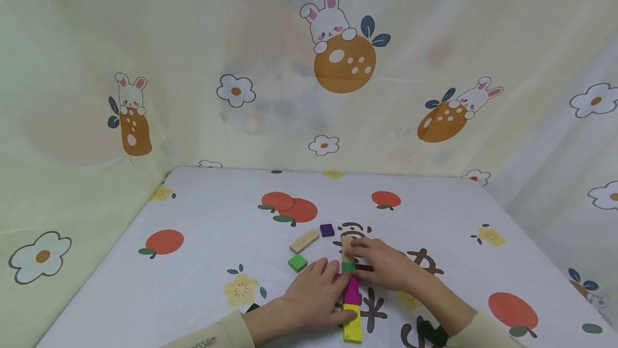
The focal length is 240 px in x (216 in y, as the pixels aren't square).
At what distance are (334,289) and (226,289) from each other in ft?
0.708

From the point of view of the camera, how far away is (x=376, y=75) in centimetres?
53.4

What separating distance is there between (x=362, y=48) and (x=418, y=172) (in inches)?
19.61

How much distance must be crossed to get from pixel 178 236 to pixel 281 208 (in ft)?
0.859

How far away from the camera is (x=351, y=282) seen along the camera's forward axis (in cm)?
47.0

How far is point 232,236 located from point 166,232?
15.9 cm

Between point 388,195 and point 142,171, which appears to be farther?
point 388,195

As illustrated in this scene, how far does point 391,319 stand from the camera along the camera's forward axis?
433 millimetres

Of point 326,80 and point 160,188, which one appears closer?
point 326,80

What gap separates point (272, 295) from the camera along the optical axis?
46.3 cm

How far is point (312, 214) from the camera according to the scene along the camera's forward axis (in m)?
0.634

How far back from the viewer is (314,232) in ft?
1.908

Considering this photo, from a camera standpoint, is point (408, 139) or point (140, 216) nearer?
point (140, 216)

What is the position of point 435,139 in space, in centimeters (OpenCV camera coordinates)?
(40.0, -11.4, 69.4)

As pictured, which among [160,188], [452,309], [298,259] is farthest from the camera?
[160,188]

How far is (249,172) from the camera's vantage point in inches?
30.44

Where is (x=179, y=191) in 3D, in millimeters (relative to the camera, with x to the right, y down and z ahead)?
(-345, 54, 688)

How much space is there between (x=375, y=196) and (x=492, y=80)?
422 mm

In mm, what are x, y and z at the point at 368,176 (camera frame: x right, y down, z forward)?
(228, 9, 782)

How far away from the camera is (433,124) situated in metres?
0.654

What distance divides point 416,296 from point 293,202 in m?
0.379

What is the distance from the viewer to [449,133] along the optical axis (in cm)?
68.2

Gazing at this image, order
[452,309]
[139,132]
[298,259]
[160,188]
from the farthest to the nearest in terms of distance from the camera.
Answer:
[160,188]
[139,132]
[298,259]
[452,309]
